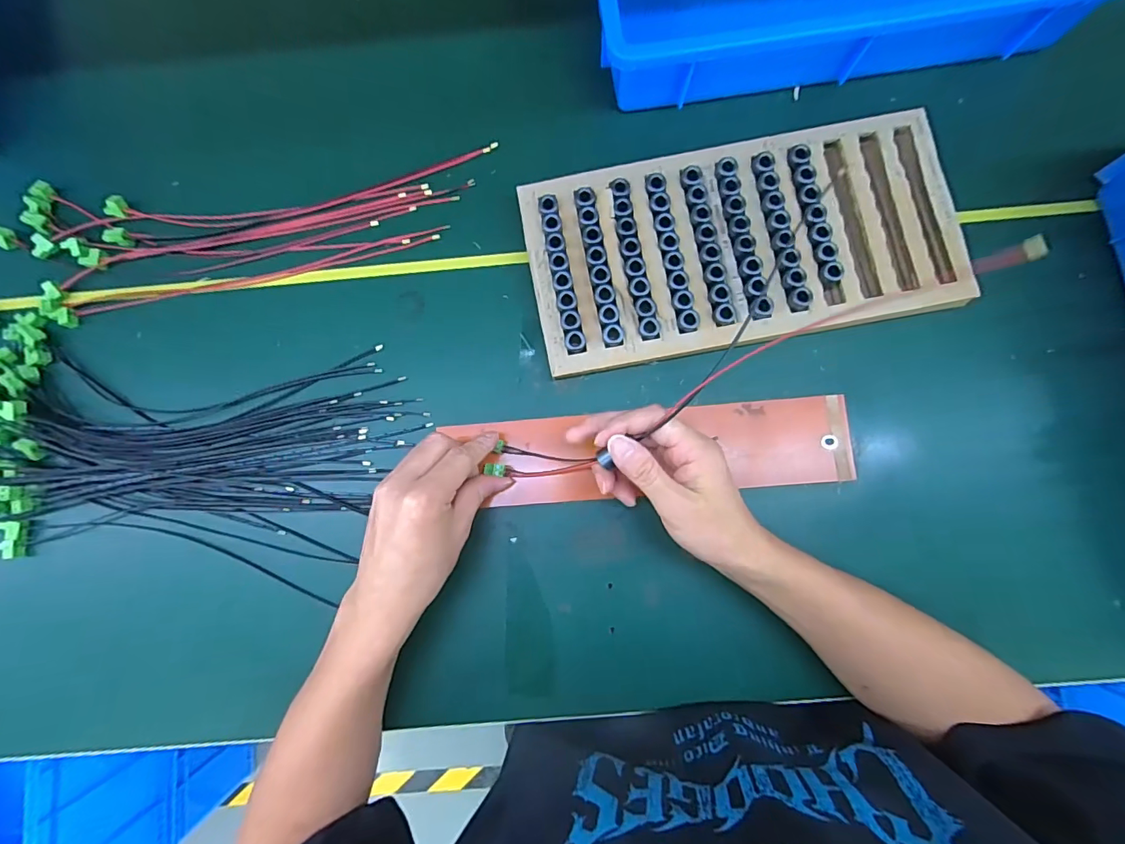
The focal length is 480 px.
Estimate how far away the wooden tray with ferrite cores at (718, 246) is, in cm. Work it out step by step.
Endpoints: (531, 281), (952, 202)
True span ≈ 37.4 cm
Apparent span = √((952 - 531)² + (281 - 202)²) = 428 px
Depth = focal length × true span / apparent span = 480 × 37.4 / 428 = 41.9 cm
